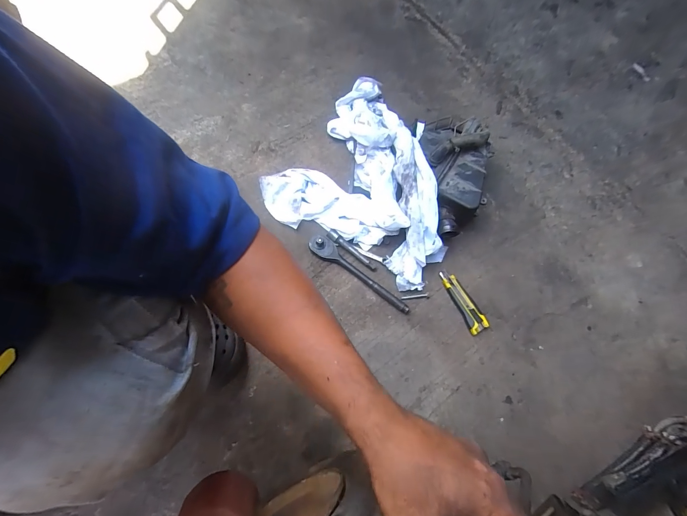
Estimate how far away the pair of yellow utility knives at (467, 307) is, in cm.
65.5
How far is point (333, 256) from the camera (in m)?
0.633
